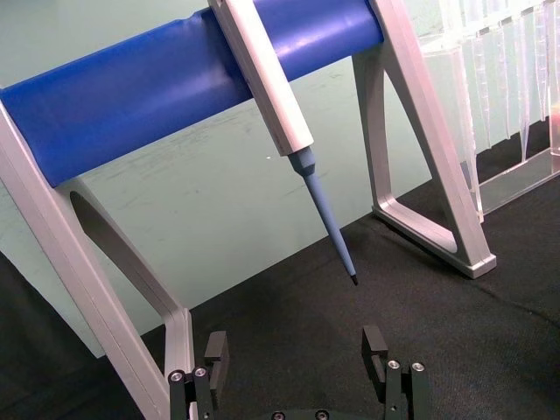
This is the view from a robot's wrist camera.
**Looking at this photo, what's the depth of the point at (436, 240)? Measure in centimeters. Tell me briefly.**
The camera sees the point at (436, 240) at a depth of 33.7 cm.

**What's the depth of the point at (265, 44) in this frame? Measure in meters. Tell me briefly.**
The z-distance from the camera to the point at (265, 44) is 0.219 m.

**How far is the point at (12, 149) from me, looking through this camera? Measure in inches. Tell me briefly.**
The point at (12, 149) appears at a camera distance of 8.6 in.

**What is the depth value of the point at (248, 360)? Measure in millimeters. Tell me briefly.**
The camera is separated from the point at (248, 360) by 306 mm.

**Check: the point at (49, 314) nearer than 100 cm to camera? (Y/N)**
Y

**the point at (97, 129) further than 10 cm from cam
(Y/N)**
Y

